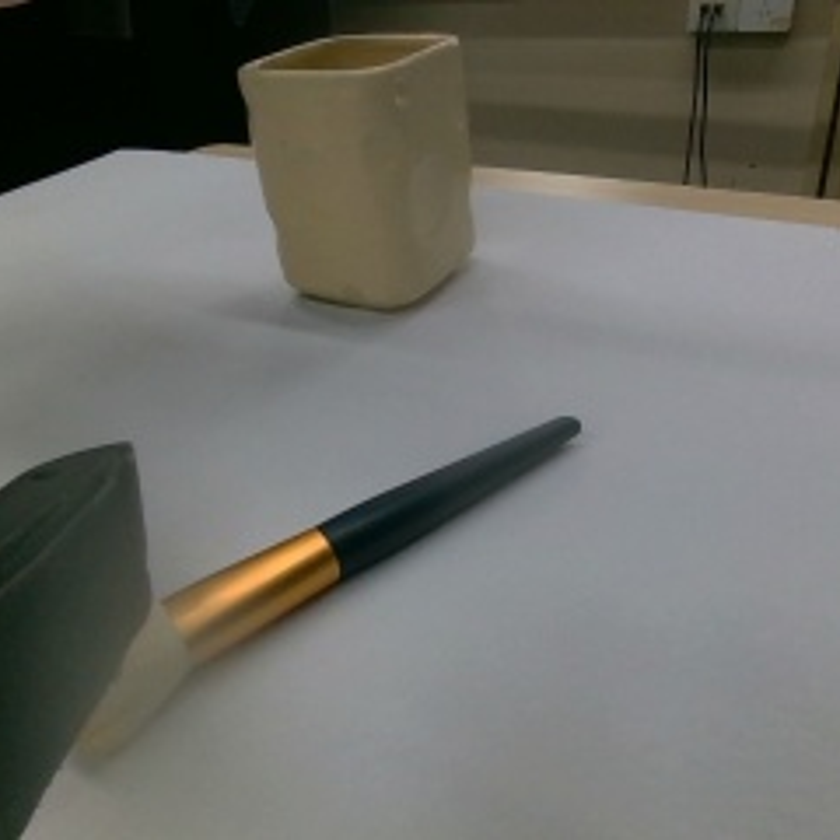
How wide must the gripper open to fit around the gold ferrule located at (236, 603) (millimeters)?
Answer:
Something like 18 mm.
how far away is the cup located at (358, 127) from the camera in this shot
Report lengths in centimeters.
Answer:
That's 30.9 cm.
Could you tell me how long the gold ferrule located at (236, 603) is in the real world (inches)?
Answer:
Around 1.8 in, longest side.
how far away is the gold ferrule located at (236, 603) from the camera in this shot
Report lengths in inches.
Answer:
Somewhere near 8.1 in.
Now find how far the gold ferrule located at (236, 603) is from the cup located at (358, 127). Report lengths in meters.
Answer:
About 0.199 m, straight-line.
